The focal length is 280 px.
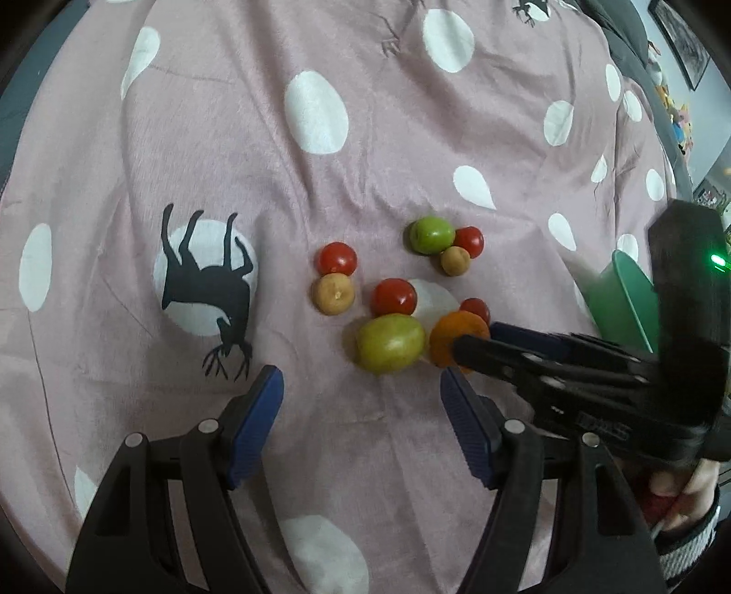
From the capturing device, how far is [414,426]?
15.5 centimetres

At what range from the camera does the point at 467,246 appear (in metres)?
0.24

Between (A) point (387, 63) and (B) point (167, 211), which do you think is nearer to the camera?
(B) point (167, 211)

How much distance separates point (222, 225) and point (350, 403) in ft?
0.44

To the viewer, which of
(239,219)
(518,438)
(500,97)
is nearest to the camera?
(518,438)

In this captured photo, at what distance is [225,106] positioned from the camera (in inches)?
5.51

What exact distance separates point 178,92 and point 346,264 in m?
0.18

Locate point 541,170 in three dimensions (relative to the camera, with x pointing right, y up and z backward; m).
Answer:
(0.248, 0.181, -0.309)

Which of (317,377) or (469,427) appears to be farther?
(317,377)

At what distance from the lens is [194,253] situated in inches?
5.59

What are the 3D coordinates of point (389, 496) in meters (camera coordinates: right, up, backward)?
(0.012, -0.105, -0.121)

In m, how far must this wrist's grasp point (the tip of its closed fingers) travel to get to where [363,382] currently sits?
0.04

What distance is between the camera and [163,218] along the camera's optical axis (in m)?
0.13

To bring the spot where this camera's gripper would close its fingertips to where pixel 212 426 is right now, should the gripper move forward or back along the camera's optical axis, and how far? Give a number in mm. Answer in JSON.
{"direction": "back", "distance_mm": 61}

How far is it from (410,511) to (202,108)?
273 millimetres

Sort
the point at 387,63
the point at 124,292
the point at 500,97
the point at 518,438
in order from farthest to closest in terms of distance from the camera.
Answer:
1. the point at 500,97
2. the point at 387,63
3. the point at 124,292
4. the point at 518,438

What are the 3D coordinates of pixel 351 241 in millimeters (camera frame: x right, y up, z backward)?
(-12, 46, -224)

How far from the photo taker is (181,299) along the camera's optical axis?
137 millimetres

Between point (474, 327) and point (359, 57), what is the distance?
0.24m

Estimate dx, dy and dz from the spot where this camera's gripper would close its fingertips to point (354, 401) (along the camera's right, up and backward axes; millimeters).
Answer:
(-7, -25, -25)

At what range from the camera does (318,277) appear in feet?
0.64

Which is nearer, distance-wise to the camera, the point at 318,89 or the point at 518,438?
the point at 518,438

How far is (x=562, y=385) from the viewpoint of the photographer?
90mm

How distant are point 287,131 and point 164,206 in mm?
101

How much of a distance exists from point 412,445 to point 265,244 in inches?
5.82

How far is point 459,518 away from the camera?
0.12m

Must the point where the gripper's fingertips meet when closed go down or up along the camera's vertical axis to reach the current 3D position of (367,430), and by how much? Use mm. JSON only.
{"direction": "down", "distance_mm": 40}
